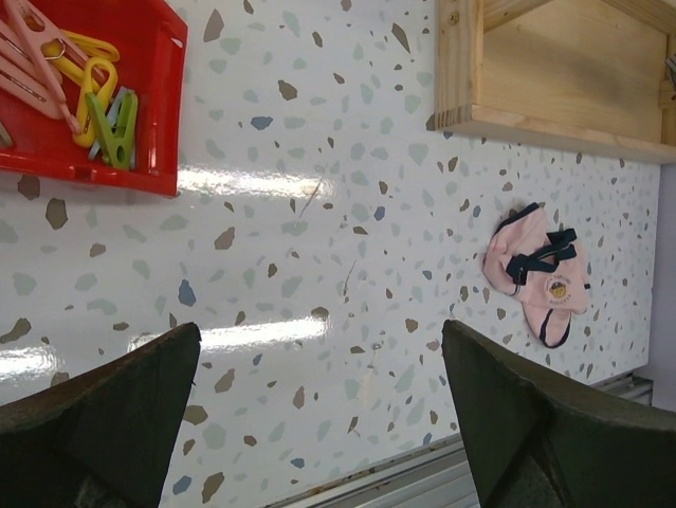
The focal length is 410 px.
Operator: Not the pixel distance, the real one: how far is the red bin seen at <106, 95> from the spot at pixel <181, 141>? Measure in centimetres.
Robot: 6.2
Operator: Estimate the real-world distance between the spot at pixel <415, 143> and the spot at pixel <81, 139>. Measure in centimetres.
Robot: 30.3
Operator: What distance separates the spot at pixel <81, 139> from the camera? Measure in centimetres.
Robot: 27.1
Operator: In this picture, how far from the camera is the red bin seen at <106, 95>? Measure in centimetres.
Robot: 26.5
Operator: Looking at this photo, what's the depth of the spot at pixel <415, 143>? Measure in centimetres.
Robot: 43.7
